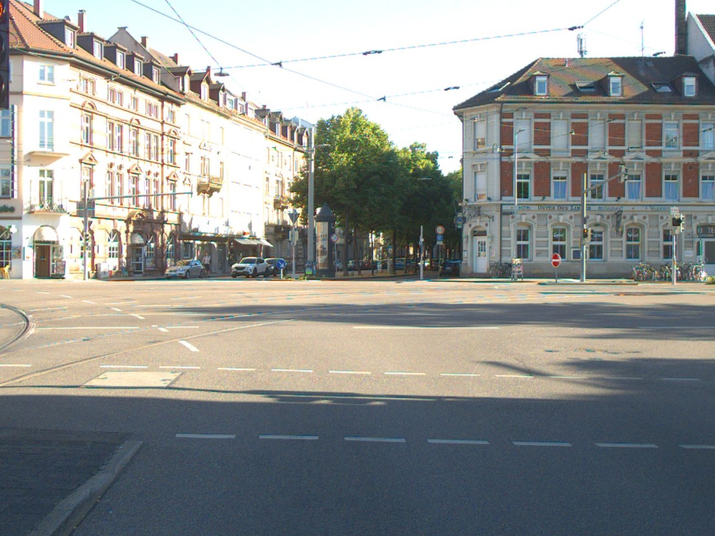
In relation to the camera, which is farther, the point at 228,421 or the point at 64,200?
the point at 64,200

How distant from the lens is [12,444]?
639cm

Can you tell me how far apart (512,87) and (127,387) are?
53.7 m

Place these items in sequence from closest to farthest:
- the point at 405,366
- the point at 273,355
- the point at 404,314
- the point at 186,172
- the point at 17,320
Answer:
the point at 405,366 → the point at 273,355 → the point at 17,320 → the point at 404,314 → the point at 186,172

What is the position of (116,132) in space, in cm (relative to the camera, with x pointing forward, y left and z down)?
(6468, 1830, -980)

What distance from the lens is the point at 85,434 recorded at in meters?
6.81

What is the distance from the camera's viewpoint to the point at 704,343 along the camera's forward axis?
14952 millimetres

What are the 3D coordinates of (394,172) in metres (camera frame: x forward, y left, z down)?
(69.61, -2.94, -7.33)

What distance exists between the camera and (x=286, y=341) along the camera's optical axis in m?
14.0

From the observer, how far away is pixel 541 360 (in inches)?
486

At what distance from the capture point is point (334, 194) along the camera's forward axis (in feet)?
222

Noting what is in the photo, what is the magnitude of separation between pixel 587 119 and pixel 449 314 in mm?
41990

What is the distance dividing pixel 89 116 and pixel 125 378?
2163 inches

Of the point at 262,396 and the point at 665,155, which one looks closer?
the point at 262,396

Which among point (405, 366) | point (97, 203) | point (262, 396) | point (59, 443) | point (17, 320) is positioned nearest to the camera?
point (59, 443)

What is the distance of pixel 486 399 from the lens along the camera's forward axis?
29.9ft

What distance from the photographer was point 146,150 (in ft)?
229

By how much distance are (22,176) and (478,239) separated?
30868 mm

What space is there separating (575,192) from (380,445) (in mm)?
53949

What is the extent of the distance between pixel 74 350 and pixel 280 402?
4.89 meters

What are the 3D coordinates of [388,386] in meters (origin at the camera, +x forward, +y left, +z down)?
(9.71, -0.35, 1.26)

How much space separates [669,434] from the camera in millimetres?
7591

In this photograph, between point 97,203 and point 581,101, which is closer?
point 581,101
